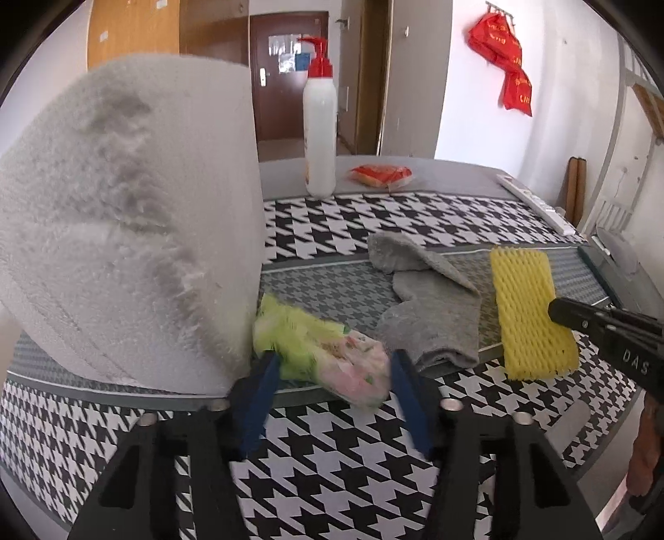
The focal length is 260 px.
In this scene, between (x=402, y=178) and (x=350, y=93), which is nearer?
(x=402, y=178)

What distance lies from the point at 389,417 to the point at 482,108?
5.042ft

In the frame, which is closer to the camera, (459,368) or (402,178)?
(459,368)

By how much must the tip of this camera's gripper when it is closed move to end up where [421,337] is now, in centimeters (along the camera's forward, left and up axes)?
(2.1, -5.5, 0.5)

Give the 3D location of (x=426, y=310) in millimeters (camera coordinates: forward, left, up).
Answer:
(167, -64, -14)

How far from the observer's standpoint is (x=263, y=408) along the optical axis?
8.3 cm

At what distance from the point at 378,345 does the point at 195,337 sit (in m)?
0.092

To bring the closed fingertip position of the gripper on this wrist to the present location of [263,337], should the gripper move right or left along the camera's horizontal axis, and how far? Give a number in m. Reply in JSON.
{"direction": "left", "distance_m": 0.037}

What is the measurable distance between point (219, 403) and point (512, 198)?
0.498 meters

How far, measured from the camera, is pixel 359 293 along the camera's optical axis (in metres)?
0.194

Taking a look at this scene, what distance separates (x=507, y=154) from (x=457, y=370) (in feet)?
5.530

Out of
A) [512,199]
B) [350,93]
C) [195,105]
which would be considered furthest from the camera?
[350,93]

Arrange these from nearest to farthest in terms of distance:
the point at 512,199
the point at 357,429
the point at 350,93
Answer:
the point at 357,429, the point at 512,199, the point at 350,93

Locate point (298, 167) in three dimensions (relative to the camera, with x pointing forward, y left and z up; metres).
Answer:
(0.375, 0.058, 0.196)

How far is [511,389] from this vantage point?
0.443 feet

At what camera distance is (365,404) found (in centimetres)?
11.8

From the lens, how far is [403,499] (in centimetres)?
9.5

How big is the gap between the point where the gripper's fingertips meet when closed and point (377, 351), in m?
0.023

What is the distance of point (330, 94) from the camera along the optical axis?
21.3 cm

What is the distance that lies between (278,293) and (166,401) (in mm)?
115

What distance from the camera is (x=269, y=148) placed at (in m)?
2.888

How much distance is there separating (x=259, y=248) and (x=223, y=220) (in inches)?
3.81

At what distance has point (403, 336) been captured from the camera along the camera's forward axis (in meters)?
0.155

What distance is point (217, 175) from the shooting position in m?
0.095

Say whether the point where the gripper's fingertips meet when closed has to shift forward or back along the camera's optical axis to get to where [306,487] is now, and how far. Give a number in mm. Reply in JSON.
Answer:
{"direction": "back", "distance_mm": 29}

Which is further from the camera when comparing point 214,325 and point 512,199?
point 512,199

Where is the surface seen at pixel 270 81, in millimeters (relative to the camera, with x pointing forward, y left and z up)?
(2518, 853, 2806)
